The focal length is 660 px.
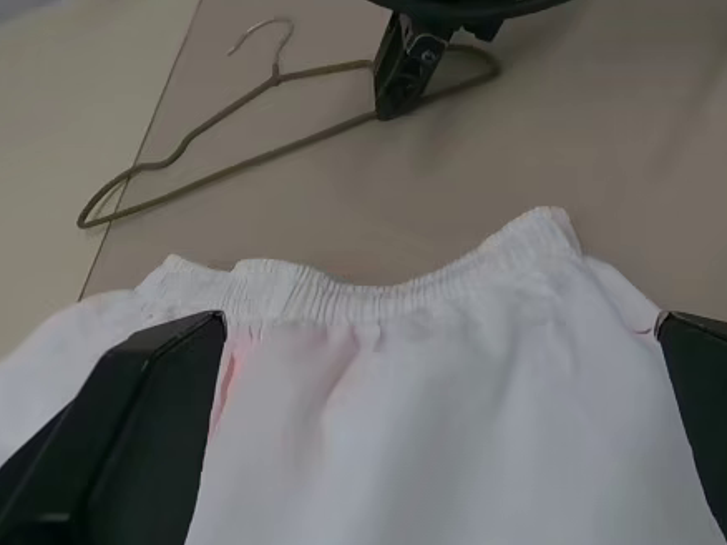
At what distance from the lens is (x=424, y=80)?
343mm

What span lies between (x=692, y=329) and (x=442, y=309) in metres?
0.165

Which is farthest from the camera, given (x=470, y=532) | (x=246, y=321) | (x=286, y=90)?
(x=286, y=90)

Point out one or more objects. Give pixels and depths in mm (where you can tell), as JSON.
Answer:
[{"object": "wire hanger", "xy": [206, 150]}, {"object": "gathered waistband", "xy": [399, 304], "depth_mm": 268}]

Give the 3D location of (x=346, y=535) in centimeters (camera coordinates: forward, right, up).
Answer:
(21.2, -0.6, -8.7)

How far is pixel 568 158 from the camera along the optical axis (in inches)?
11.79

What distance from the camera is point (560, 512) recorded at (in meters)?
0.198

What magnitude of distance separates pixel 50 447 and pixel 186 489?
0.074 feet

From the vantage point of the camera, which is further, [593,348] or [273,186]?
[273,186]

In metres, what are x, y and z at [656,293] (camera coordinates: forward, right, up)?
(0.241, 0.110, -0.008)

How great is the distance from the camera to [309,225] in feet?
1.124

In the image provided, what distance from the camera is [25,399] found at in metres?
0.316

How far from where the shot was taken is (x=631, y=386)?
0.211 meters

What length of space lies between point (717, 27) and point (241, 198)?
0.858 feet

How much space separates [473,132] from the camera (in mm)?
335

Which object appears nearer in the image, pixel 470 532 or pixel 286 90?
pixel 470 532

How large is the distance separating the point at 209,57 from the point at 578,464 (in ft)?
1.397

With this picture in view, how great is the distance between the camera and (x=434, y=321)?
0.254 m
